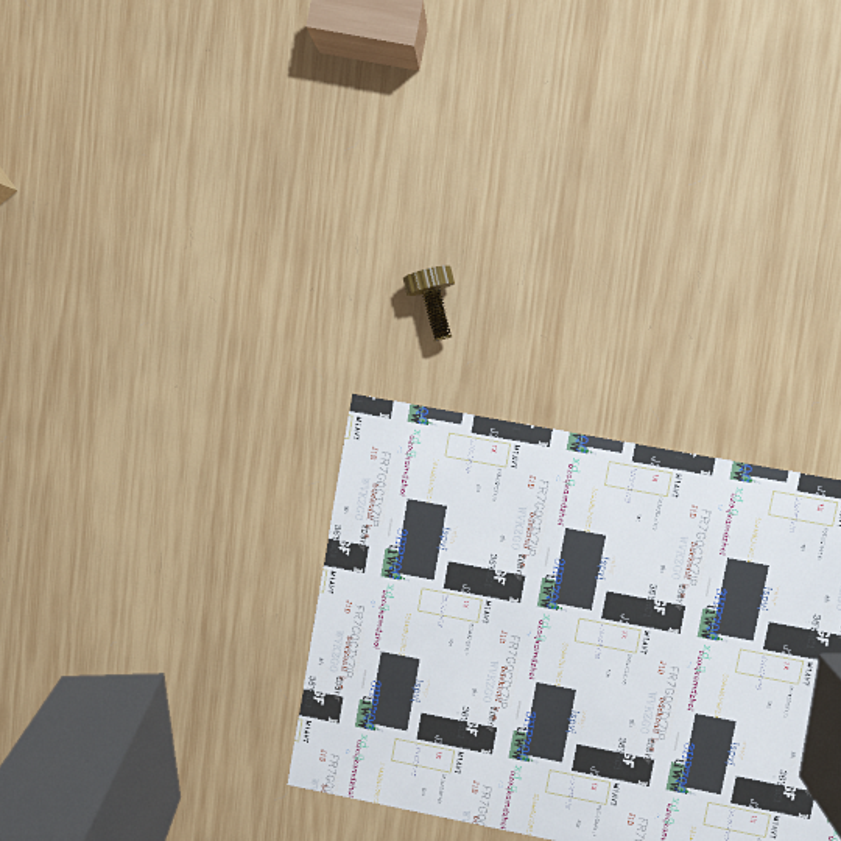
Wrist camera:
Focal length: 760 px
- Left or right of the gripper: the sheet of paper seen at <591, 628>?
- Looks like right.
- Left or right of the gripper: the block seen at <369, 30>?
- Looks like left.
- Left or right of the gripper: point <748, 372>?
- Looks like right.
- Left or right of the gripper: point <544, 547>?
- Looks like right.
